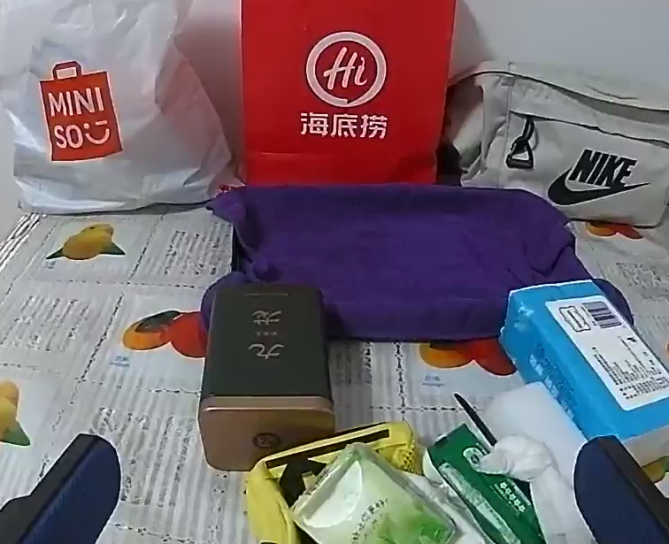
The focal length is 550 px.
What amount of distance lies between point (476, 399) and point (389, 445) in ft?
0.364

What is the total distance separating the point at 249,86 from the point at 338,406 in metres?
0.367

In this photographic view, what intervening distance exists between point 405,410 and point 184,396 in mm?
162

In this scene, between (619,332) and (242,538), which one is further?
(619,332)

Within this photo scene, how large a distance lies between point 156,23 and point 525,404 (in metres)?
0.459

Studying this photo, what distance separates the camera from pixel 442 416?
1.255ft

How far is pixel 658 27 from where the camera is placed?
0.642 meters

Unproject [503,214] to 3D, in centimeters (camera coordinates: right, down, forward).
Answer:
(19.3, -6.6, 60.2)

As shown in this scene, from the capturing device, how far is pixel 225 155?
618 mm

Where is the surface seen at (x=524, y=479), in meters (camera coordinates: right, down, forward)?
(0.111, 0.122, 0.290)

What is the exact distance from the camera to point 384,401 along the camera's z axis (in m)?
0.392

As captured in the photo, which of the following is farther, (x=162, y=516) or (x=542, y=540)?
(x=162, y=516)

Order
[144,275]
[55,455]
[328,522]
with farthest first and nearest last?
1. [144,275]
2. [55,455]
3. [328,522]

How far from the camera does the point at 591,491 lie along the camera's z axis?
9.7cm

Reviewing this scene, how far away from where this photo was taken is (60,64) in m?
0.458

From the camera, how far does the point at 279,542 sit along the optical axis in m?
0.268

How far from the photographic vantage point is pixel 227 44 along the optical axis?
64.8cm

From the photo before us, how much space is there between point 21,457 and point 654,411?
43.4cm

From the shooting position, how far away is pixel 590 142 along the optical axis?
1.929ft

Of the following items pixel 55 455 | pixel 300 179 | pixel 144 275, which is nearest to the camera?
pixel 55 455

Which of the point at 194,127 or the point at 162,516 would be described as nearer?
the point at 162,516

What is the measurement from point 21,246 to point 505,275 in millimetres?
509

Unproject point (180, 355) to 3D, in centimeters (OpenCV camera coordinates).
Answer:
(-12.1, 6.5, 41.4)
